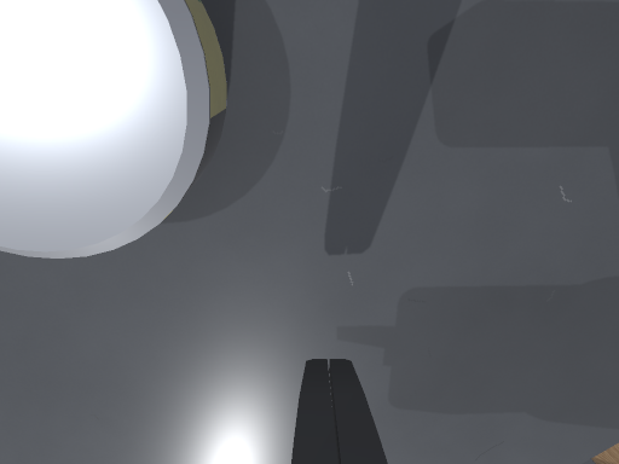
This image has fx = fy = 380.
<question>In the approach direction, what's the distance between the fingertips and the point at [565, 221]?</question>
<answer>The point at [565, 221] is 2.2cm ahead.</answer>
<question>What does the arm have to do, in the gripper's frame, to bring its fingertips to the can at pixel [103, 119]?</question>
<answer>Go 5.2cm left, 8.4cm up and 1.9cm back.</answer>
<question>Quick one: lateral offset from the jaws to the point at [392, 102]?</question>
<answer>2.0cm right, more or less.</answer>
<question>how far up or down should you move the gripper, in its own frame, to line up on the point at [233, 138]?</question>
<answer>Offset is 7.5cm up.</answer>
<question>How big is the sideways gap from the hand to the point at [565, 221], and which way?</question>
<answer>Best guess: 8.7cm right.</answer>
